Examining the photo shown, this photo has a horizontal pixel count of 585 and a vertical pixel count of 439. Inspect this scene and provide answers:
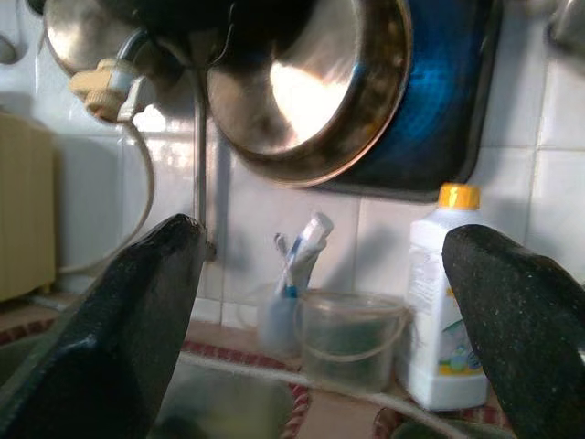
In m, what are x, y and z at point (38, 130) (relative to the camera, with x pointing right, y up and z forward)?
(-0.399, 0.130, 0.574)

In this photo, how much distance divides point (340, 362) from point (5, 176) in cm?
53.4

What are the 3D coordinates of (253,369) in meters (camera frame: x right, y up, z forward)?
(-0.047, -0.187, 0.437)

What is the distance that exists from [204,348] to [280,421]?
0.14 meters

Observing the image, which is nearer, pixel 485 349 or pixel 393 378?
pixel 485 349

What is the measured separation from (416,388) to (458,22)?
38.4 cm

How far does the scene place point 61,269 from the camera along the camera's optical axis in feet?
2.10

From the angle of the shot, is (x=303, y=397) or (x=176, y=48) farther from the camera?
(x=176, y=48)

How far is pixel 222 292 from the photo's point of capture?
55.4 centimetres

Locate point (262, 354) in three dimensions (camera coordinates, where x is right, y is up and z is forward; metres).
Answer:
(-0.039, -0.181, 0.469)

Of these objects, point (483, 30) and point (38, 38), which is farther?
point (38, 38)

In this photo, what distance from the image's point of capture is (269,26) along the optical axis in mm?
414

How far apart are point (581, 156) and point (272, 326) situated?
1.320ft

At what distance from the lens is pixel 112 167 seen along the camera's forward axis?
1.979ft

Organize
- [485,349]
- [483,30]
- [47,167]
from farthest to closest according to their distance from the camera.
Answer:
[47,167] > [483,30] > [485,349]

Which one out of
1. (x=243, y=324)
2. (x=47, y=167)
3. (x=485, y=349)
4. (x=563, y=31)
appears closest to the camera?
(x=485, y=349)

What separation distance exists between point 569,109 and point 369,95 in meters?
0.23

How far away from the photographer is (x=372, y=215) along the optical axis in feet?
1.56

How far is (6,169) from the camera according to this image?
0.53 m

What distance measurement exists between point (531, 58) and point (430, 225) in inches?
8.83

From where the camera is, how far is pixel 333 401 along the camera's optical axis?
382 mm

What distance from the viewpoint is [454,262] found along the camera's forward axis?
0.10 m

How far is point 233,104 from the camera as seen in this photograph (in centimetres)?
46.0
